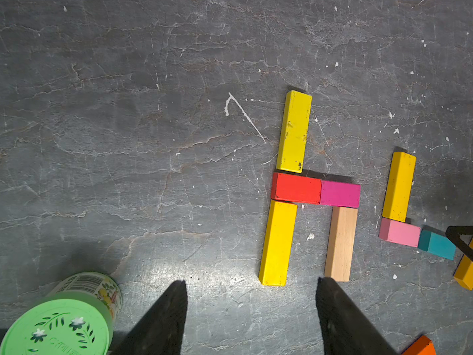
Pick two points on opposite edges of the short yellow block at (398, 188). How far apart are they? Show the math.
Actual span ≈ 8.9 cm
Edge pixels: (393, 219), (405, 153)
Apparent span = √((405 − 393)² + (219 − 153)²) = 67 px
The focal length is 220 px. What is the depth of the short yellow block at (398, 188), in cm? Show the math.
Distance = focal length × actual span ÷ apparent span = 220 × 8.9 ÷ 67 = 29.2 cm
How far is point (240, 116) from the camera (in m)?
0.26
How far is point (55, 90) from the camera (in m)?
0.20
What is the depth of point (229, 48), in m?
0.26
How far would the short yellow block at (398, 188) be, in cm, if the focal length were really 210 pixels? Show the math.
Distance = focal length × actual span ÷ apparent span = 210 × 8.9 ÷ 67 = 27.9 cm
